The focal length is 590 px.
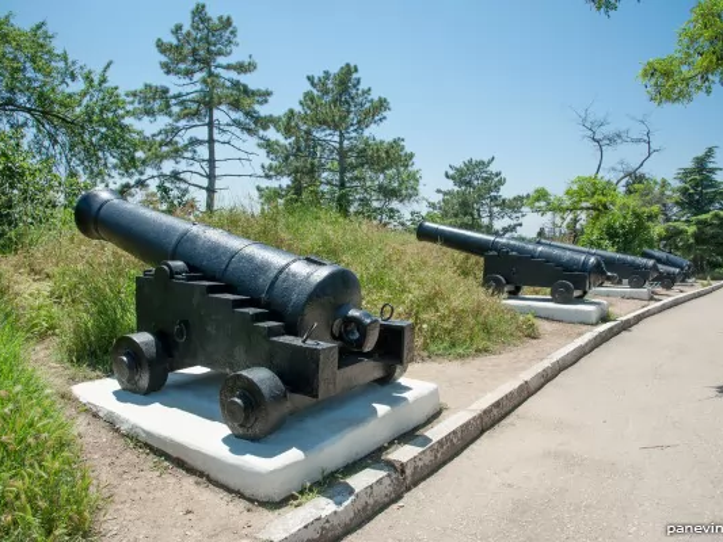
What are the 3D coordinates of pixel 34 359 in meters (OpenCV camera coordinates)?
(-2.50, 0.68, 4.44)

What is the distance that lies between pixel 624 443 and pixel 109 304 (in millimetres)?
4049

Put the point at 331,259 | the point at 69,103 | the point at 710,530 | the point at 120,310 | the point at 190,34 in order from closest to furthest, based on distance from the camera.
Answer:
the point at 710,530, the point at 120,310, the point at 331,259, the point at 69,103, the point at 190,34

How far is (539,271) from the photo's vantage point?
9.72m

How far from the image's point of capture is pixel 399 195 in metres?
30.0

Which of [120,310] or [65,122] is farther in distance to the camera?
[65,122]

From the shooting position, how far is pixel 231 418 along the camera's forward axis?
2.90 metres

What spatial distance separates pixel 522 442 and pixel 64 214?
739 cm

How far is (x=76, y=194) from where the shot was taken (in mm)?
10055

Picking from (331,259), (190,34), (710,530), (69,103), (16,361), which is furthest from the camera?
(190,34)

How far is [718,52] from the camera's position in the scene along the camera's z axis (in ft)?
27.0

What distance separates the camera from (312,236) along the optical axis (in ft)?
27.4

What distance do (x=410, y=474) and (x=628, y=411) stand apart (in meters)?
2.32

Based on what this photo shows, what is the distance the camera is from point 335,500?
8.62 ft

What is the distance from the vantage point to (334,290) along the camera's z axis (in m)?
3.26

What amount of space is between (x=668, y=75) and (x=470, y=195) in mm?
29452

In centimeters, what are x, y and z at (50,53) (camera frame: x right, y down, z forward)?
(-781, -547, 1460)

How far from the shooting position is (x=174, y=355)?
366 centimetres

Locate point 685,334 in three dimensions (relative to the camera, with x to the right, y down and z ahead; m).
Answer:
(4.76, 0.93, 8.70)

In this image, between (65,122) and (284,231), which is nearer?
(284,231)

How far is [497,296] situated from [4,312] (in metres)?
6.11

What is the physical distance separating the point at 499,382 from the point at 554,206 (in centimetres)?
1932
